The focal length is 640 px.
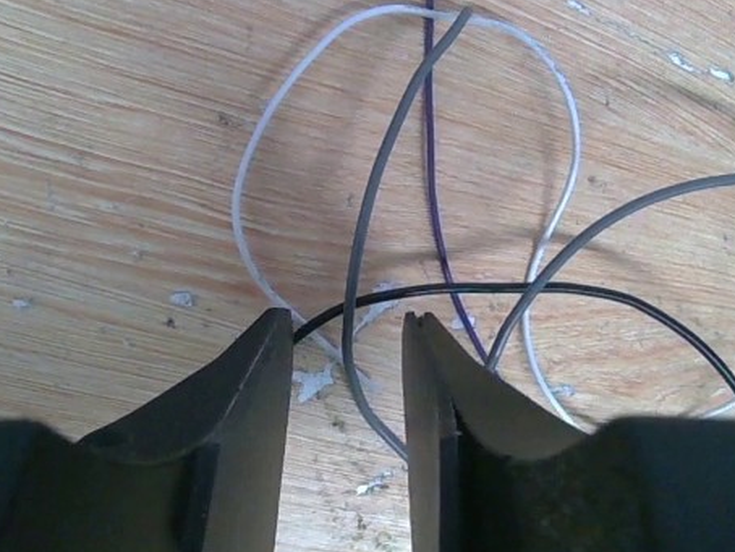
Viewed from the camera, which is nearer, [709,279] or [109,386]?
[109,386]

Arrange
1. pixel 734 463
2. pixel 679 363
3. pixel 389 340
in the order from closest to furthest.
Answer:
pixel 734 463 < pixel 389 340 < pixel 679 363

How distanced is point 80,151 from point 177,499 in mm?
101

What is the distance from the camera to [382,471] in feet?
0.570

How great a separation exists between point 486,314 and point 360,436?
1.89 inches

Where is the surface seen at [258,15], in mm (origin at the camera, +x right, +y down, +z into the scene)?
(-26, -63, 150)

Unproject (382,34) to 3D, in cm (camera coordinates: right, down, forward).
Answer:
(0.4, -6.1, 15.9)

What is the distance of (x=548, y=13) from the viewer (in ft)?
0.567

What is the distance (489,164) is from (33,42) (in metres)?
0.116

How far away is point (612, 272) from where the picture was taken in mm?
189

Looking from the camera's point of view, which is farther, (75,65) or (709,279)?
(709,279)

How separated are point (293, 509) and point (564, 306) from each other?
0.094 m

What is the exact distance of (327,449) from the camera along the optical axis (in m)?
0.168

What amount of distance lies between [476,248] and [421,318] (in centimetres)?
3.9

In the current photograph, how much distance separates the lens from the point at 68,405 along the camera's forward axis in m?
0.147

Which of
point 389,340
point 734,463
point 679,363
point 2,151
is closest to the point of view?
point 734,463

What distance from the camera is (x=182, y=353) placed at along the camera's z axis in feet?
0.504

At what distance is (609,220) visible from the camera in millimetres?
185

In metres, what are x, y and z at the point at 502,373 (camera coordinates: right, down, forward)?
(0.038, 0.027, 0.182)

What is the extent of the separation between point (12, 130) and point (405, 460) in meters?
0.128

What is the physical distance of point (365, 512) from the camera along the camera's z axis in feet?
0.570

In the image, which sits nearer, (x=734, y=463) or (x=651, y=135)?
(x=734, y=463)

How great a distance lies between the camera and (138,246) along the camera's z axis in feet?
0.484
